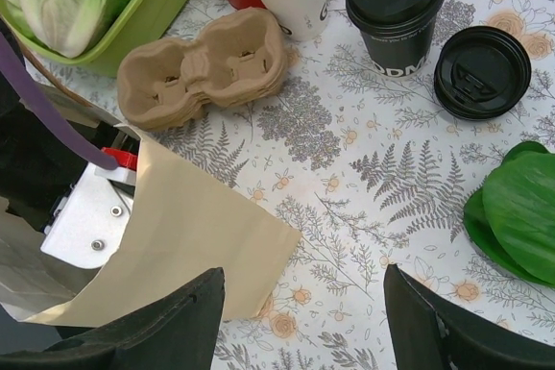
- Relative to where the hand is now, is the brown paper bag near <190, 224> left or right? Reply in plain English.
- The brown paper bag near <190, 224>? left.
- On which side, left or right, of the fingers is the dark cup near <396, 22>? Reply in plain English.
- Right!
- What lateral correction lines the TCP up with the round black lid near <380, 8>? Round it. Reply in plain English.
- 6 cm right or so.
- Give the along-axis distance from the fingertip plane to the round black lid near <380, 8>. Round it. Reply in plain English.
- 28 cm.
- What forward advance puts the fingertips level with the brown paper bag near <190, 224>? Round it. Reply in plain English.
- About 7 cm along the axis.
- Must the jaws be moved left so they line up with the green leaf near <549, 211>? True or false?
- False
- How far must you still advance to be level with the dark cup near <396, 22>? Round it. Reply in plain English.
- About 27 cm along the axis.
